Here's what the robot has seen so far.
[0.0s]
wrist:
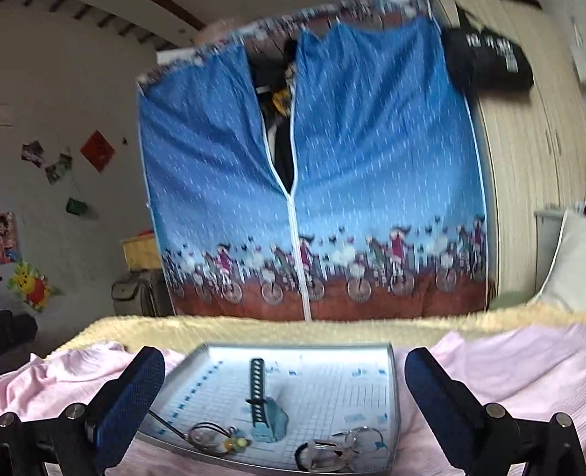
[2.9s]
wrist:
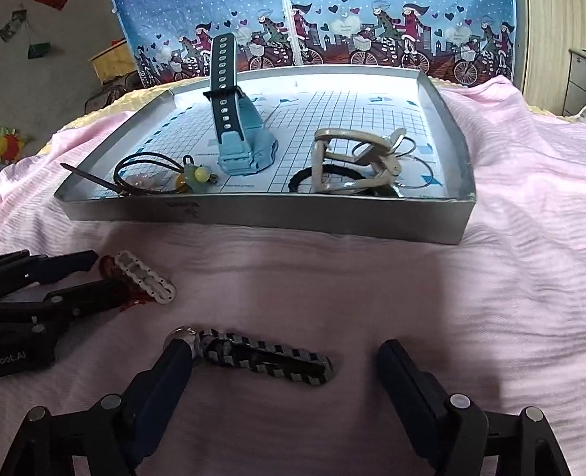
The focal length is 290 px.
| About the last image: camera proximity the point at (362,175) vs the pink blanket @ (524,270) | The pink blanket @ (524,270) |
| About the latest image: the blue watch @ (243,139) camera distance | 0.19 m |
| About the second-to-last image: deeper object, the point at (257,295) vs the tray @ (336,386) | The point at (257,295) |
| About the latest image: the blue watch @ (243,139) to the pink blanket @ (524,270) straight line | 0.19 m |
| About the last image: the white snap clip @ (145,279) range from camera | 0.15 m |
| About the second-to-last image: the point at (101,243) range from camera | 2.17 m |
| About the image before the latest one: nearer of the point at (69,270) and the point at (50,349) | The point at (50,349) |
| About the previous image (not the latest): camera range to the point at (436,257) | 1.00 m |
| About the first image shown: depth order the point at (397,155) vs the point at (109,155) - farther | The point at (109,155) |
